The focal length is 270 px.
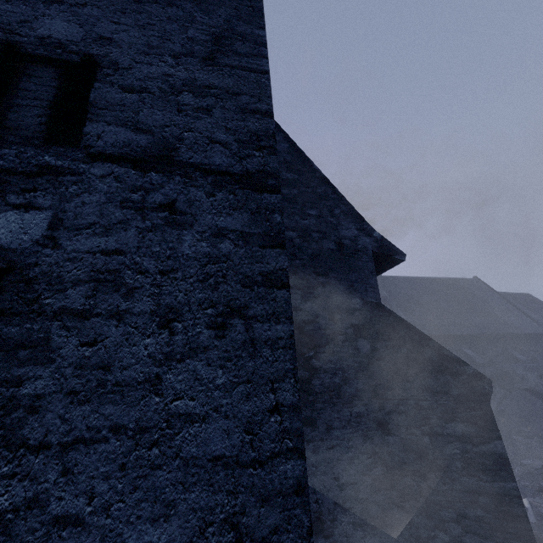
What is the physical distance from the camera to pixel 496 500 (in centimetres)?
322

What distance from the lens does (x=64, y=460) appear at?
3.96ft

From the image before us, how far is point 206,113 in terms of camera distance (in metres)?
2.08

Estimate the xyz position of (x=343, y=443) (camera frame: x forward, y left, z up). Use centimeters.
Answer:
(376, -99, -238)

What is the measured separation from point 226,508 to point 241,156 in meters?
2.10

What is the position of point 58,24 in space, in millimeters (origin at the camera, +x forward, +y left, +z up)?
(2053, 1607, 1870)

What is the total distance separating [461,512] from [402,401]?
1.31 meters

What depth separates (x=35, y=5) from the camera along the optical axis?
2.06m

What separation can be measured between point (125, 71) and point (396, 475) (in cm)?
537

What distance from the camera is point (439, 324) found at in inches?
831

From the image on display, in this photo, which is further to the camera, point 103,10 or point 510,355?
point 510,355

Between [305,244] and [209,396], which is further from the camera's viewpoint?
[305,244]

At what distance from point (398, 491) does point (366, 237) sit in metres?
3.85

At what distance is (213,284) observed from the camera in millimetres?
1633

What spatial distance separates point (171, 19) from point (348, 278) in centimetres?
393

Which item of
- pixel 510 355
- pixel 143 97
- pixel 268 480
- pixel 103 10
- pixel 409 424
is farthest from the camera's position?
pixel 510 355

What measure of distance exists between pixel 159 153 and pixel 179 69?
86cm

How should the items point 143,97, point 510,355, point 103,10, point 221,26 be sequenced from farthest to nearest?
point 510,355, point 221,26, point 103,10, point 143,97

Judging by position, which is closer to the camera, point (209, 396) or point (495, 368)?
point (209, 396)

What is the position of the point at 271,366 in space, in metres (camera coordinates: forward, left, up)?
(1.55, 0.00, -0.54)

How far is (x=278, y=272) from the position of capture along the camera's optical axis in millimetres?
1758

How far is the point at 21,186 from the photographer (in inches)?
62.1

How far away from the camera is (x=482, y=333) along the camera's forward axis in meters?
20.7
